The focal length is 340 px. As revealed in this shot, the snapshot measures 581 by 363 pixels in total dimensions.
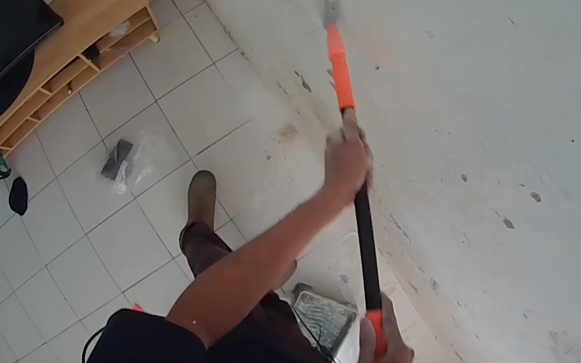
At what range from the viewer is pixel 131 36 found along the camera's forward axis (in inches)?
45.55

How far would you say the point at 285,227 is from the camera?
0.433 meters

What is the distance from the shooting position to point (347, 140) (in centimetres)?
46.3

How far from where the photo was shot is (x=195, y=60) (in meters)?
1.379

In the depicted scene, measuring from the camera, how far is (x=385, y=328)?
39.1 centimetres

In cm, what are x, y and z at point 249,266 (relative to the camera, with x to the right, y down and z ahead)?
(-5.1, 10.7, 41.7)

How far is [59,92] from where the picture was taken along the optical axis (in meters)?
1.142

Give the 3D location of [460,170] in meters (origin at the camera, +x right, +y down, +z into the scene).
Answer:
(0.289, -0.015, 0.530)

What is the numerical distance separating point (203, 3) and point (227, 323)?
4.672ft

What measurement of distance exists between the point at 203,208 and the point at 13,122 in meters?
0.902

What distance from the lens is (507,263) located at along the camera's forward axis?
556 millimetres

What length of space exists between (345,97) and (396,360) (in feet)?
1.267

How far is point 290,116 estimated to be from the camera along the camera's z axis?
4.643 feet

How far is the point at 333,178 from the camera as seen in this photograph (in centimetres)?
45.3

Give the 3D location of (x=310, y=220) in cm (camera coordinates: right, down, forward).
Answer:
(2.5, 5.0, 44.1)

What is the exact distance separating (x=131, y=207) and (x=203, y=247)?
22.84 inches

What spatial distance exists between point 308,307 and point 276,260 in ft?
3.373

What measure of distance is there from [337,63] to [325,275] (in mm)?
1047
